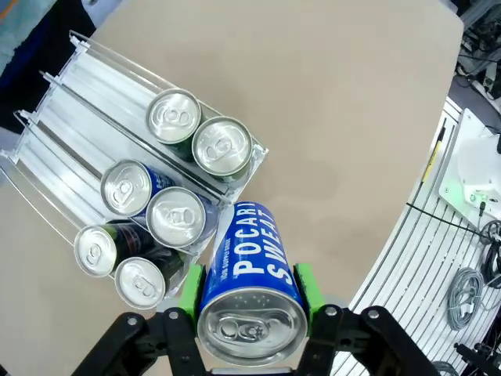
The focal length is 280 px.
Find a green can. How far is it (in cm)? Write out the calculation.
Position in the image: (221, 145)
Edges: (218, 178), (225, 117)
Apparent size = sqrt((225 - 218)^2 + (178 - 117)^2) = 61 px
Real size ≈ 5.4 cm
Depth = focal length * real size / apparent size = 280 * 5.4 / 61 = 24.8 cm
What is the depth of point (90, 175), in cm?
36.7
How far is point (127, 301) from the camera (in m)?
0.24
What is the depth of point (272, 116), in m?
0.39
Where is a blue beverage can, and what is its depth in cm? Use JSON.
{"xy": [129, 183], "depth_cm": 23.2}
